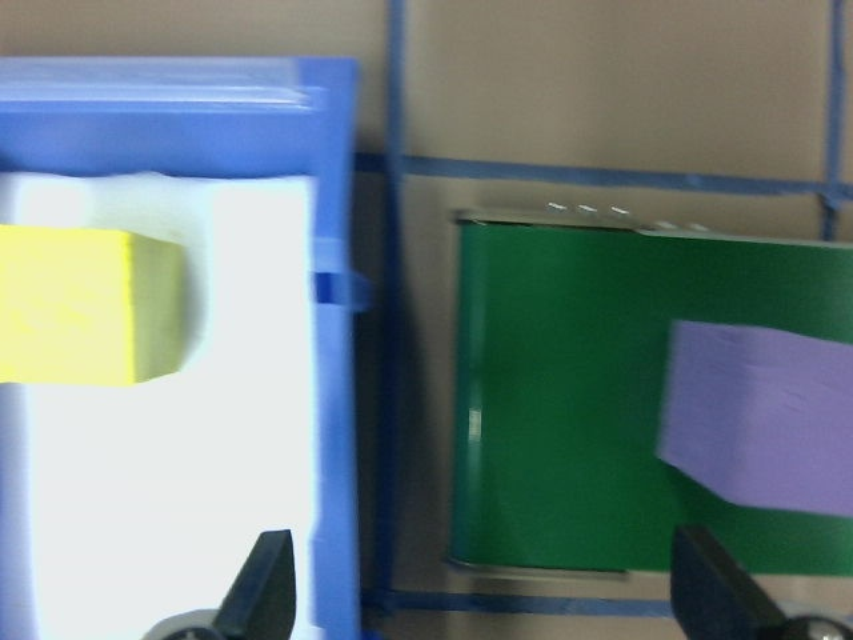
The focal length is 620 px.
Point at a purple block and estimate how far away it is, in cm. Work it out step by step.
Pixel: (787, 450)
Edges: (753, 505), (770, 330)
Span in pixels = sqrt((770 - 753)^2 + (505 - 330)^2) = 176 px
Physical span: about 7.3 cm
Distance from the camera = focal length * physical span / span in pixels = 620 * 7.3 / 176 = 25.7 cm
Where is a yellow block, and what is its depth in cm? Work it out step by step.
Pixel: (89, 296)
Edges: (89, 383), (93, 229)
Span in pixels = sqrt((93 - 89)^2 + (383 - 229)^2) = 154 px
Physical span: about 6.2 cm
Distance from the camera = focal length * physical span / span in pixels = 620 * 6.2 / 154 = 25.0 cm
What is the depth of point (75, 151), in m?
0.285
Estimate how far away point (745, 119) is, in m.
0.333
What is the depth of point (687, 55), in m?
0.331
